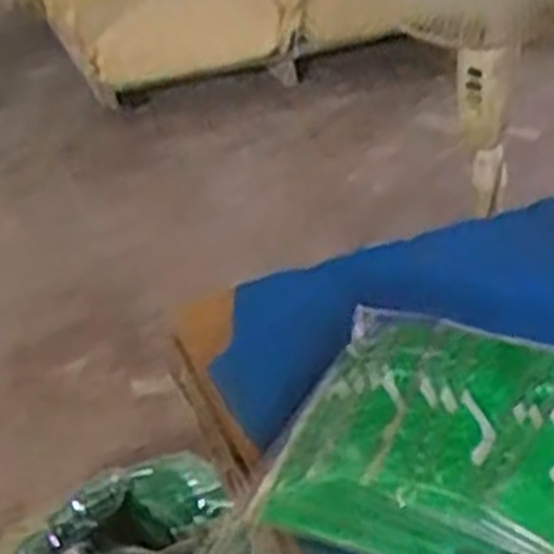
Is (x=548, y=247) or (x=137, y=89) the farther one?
(x=137, y=89)

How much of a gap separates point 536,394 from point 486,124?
80.7 centimetres

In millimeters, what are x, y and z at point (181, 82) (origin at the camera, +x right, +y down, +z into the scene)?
(-213, -443, 2487)

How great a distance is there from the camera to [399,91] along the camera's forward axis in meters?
2.454

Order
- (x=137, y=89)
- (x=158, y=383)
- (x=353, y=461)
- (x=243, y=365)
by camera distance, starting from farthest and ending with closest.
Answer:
1. (x=137, y=89)
2. (x=158, y=383)
3. (x=243, y=365)
4. (x=353, y=461)

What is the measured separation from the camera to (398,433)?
548mm

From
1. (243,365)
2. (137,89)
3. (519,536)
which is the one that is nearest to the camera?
(519,536)

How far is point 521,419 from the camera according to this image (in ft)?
1.778

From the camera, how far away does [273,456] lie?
1.892 feet

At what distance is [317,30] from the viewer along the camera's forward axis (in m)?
2.380

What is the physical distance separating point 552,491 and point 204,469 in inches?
44.31

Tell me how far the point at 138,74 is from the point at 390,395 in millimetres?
1981

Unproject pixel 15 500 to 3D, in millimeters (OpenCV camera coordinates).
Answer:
(-457, 395, 1853)

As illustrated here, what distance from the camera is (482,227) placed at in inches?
29.63

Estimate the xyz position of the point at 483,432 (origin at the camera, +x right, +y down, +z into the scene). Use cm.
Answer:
(10.9, 8.2, 53.7)

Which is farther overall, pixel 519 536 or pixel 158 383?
pixel 158 383

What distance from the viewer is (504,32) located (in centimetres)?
124.5

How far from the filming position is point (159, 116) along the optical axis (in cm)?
250.3

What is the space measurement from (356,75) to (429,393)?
1996 millimetres

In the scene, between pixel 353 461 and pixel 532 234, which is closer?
pixel 353 461

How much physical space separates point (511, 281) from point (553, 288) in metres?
0.031

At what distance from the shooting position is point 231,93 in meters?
2.435

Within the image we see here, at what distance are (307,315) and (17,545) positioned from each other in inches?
37.40
